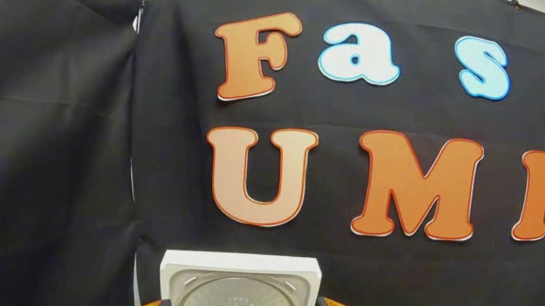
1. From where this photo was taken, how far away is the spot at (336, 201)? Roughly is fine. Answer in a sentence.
The camera sees the spot at (336, 201) at a depth of 79 cm.
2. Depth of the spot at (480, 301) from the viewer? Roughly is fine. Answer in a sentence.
The distance from the camera to the spot at (480, 301) is 65 cm.
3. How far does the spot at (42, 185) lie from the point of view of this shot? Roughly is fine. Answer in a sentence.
The z-distance from the camera to the spot at (42, 185) is 58 cm.
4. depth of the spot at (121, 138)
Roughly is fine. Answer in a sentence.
The camera depth at the spot at (121, 138) is 91 cm.
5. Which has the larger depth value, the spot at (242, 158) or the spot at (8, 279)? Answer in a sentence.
Of the spot at (242, 158) and the spot at (8, 279), the camera is farther from the spot at (242, 158).
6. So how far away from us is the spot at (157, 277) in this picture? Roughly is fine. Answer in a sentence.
The spot at (157, 277) is at a depth of 90 cm.
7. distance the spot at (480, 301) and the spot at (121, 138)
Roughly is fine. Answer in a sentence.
The spot at (480, 301) and the spot at (121, 138) are 130 cm apart.
